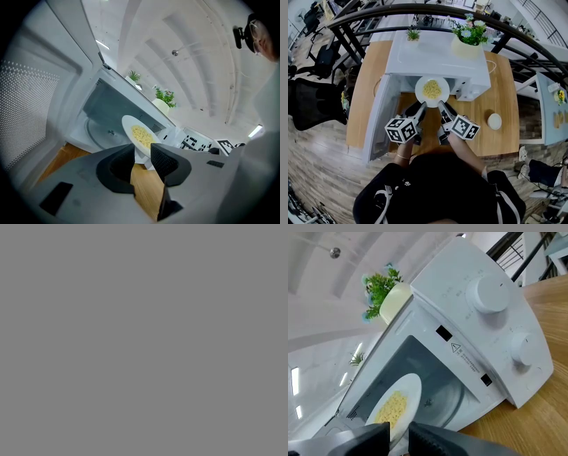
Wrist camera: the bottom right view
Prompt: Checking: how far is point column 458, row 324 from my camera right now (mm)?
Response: 134 mm

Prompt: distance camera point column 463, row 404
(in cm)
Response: 21.0 cm

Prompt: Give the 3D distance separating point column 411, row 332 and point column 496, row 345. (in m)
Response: 0.112 m

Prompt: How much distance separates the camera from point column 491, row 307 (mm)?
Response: 112 mm

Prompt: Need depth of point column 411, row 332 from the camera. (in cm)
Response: 14.6 cm

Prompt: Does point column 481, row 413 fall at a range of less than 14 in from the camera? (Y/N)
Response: Y

